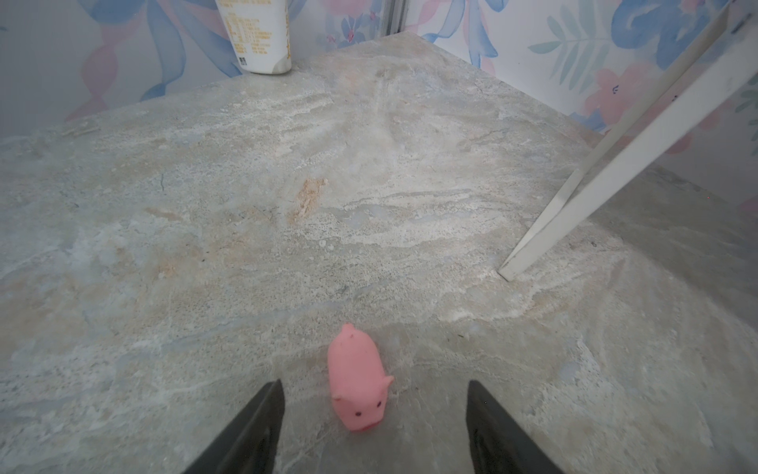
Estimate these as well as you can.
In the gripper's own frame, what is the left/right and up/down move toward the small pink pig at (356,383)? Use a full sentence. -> In the tool frame, pointing the fingers straight at the small pink pig at (356,383) calls for a shift of 0.009 metres left and 0.033 metres down.
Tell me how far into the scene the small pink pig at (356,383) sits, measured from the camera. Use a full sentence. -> The small pink pig at (356,383) sits 0.134 metres from the camera.
